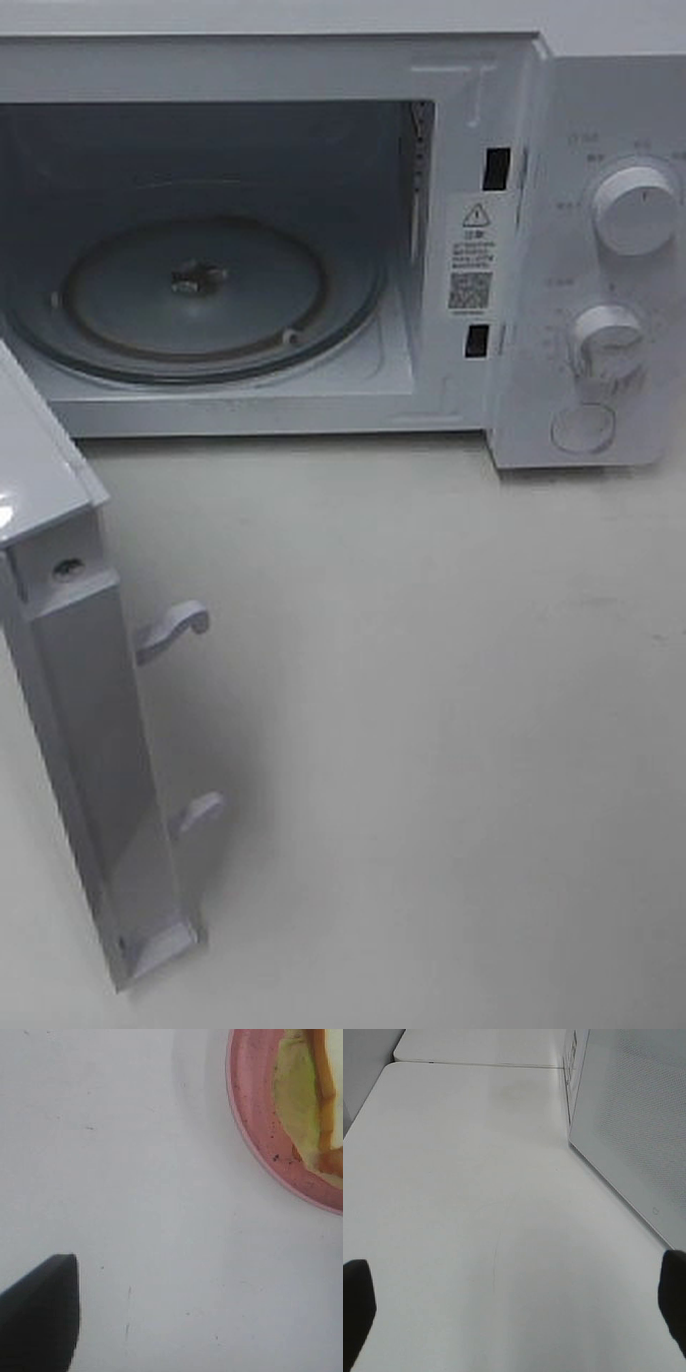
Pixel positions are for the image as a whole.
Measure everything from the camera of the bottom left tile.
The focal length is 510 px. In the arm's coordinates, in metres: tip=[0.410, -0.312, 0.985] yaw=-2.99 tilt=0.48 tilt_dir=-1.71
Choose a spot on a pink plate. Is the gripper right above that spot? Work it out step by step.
Pink plate: pixel (252, 1067)
Where the gripper would land: (168, 1235)
Offset right in the image ≈ 0.061 m
Offset up in the image ≈ 0.122 m
Image right, in the arm's axes = (cos(yaw), sin(yaw)) = (cos(-2.99), sin(-2.99)) = (-0.989, -0.151)
Image up, in the arm's axes = (-sin(yaw), cos(yaw)) = (0.151, -0.989)
Move = offset right × image right + offset up × image up = 0.061 × (-0.989, -0.151) + 0.122 × (0.151, -0.989) = (-0.042, -0.130) m
Goal = tip + move = (0.410, -0.312) + (-0.042, -0.130) = (0.368, -0.442) m
Distance to move = √((-0.042)² + (-0.130)²) = 0.137 m
Lined up (within 0.02 m)? 0.137 ≥ 0.02, so no
